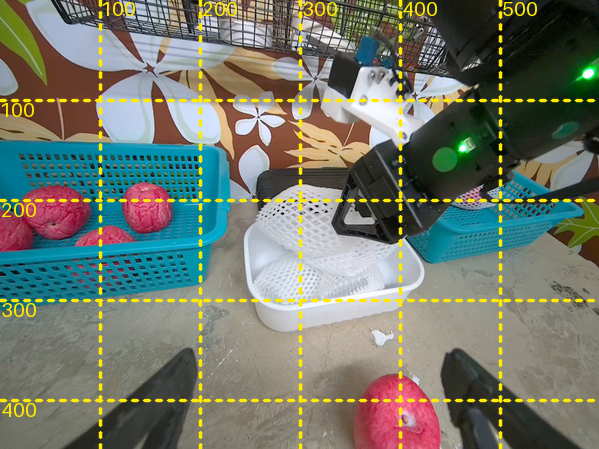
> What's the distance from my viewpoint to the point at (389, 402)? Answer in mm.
around 213 millimeters
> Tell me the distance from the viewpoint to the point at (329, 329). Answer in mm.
around 335 millimeters
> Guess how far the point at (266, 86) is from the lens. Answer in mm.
around 464 millimeters
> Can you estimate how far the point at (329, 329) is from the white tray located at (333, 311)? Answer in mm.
around 42 millimeters
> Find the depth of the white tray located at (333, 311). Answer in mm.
around 308 millimeters
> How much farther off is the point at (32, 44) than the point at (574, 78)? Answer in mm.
around 273 millimeters
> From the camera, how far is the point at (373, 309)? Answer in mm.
around 333 millimeters
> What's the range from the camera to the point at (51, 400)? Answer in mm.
around 263 millimeters
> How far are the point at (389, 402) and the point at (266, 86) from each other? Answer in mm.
around 474 millimeters
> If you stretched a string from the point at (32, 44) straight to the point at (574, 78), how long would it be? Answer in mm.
around 583 millimeters
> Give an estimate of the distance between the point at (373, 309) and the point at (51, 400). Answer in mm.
around 344 millimeters
